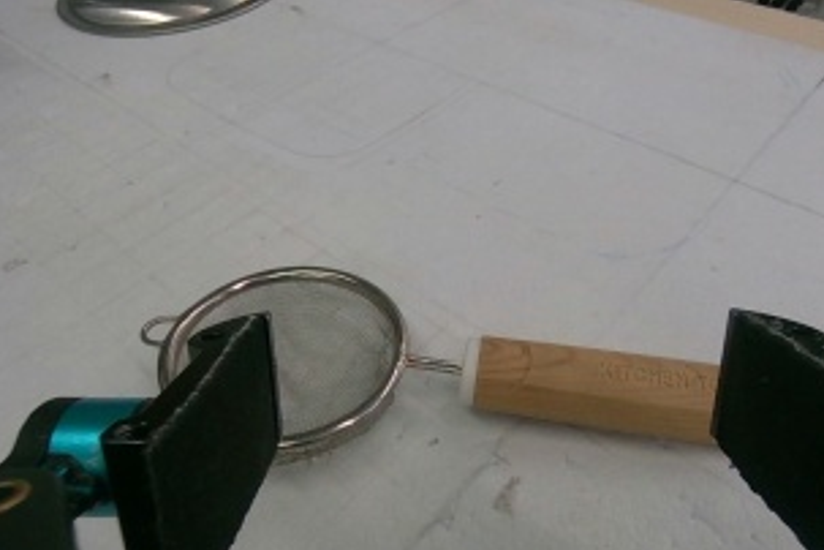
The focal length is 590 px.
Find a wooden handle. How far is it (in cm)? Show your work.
Position in the image: (610, 390)
Endpoints: (592, 426), (601, 353)
Apparent size = sqrt((601 - 592)^2 + (426 - 353)^2) = 74 px
Real size: about 1.9 cm
Depth = focal length * real size / apparent size = 590 * 1.9 / 74 = 15.1 cm
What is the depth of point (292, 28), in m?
0.339
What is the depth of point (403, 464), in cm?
15.6
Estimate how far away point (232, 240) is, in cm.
21.9
